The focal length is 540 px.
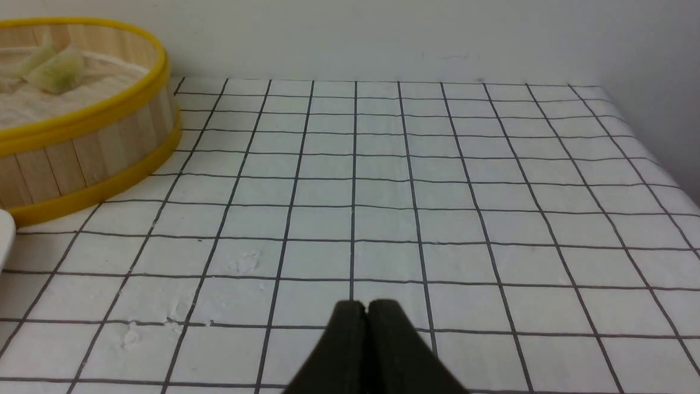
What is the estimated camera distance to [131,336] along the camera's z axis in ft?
1.015

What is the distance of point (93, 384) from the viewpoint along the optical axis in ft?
0.936

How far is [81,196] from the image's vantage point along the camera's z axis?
40.2cm

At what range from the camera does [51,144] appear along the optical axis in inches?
14.76

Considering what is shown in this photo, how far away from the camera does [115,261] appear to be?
0.360 m

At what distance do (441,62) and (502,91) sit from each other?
3.46 inches

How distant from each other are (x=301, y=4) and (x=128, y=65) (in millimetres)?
178

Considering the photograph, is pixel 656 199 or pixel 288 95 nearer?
pixel 656 199

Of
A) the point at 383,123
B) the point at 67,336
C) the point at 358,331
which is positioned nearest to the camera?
the point at 358,331

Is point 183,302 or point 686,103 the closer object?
point 183,302

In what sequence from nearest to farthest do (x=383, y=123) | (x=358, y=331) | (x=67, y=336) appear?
1. (x=358, y=331)
2. (x=67, y=336)
3. (x=383, y=123)

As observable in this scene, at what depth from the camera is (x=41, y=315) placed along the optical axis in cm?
32.5

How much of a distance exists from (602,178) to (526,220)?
0.081m

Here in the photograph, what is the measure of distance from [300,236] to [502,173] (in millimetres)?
162

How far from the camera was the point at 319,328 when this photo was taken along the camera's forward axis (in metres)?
0.307

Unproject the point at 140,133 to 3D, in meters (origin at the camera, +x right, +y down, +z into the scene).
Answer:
(-0.164, -0.050, 0.427)

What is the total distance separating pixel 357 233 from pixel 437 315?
86 mm

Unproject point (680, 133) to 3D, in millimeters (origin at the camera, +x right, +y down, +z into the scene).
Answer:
(383, -74, 633)

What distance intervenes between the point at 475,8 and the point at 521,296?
33.9 centimetres

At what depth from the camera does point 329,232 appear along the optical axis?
37.0 cm

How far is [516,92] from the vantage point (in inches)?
20.52

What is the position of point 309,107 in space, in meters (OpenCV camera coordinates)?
(-0.038, -0.085, 0.515)

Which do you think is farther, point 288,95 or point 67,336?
point 288,95
